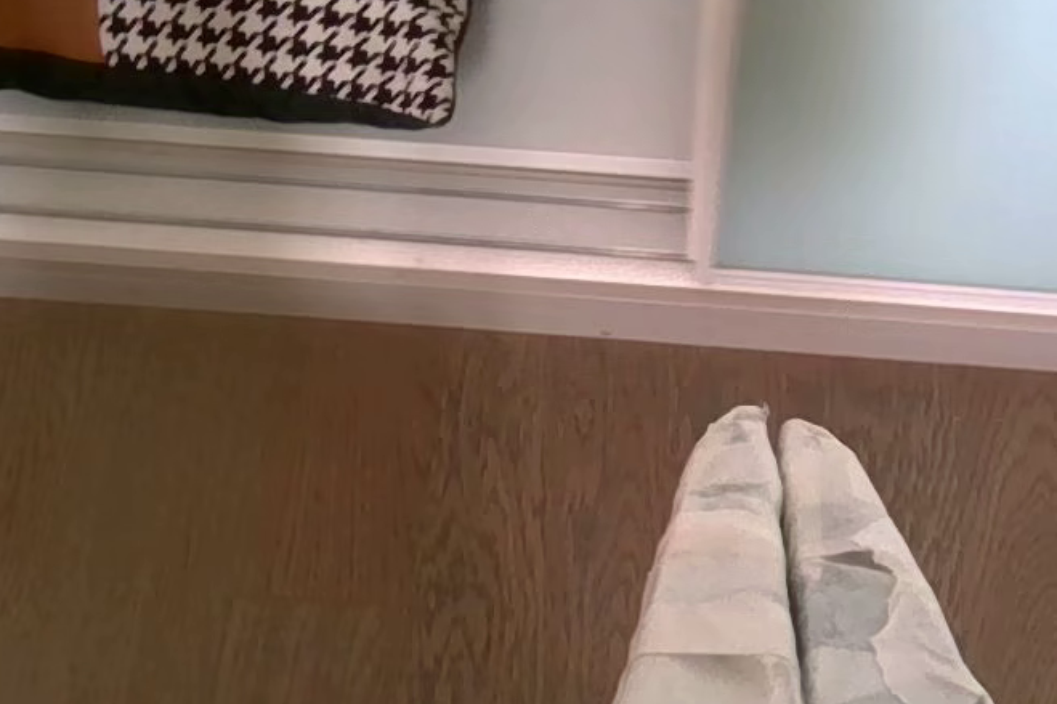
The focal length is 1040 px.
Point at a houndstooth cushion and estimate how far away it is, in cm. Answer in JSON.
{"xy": [316, 10], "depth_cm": 68.1}
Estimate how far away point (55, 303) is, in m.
0.81
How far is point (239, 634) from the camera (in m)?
0.73
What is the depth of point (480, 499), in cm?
77.3
